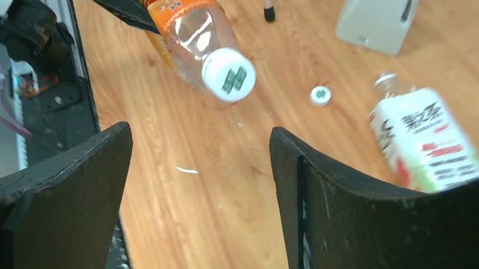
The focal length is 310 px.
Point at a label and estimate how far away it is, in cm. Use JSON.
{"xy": [428, 150], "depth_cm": 36.3}
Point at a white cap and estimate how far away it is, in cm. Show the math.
Position in the image: (229, 70)
Endpoints: (207, 57), (249, 92)
Span in pixels = √((249 − 207)² + (92 − 57)²) = 55 px
Physical span ≈ 3.4 cm
Depth = focal length × physical span / span in pixels = 310 × 3.4 / 55 = 19.2 cm
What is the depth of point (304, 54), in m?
0.534
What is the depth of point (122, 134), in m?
0.134
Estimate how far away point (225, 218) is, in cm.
42.3
